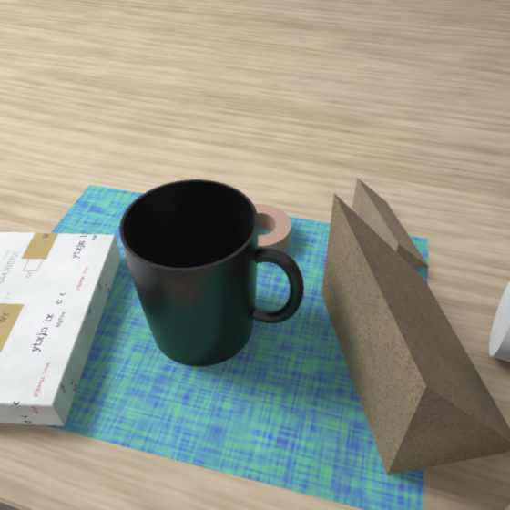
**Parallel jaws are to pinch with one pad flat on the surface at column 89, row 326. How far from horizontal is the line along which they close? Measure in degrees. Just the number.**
0

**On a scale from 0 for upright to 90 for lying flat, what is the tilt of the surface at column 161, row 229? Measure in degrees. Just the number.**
2

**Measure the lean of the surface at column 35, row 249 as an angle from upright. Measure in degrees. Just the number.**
90

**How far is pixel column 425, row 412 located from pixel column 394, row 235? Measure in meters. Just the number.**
0.196

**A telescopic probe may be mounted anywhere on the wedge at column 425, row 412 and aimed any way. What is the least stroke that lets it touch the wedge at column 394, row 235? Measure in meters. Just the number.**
0.011

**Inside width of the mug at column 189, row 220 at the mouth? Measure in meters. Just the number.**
0.086

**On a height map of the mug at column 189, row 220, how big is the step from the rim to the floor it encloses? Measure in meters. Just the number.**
0.108

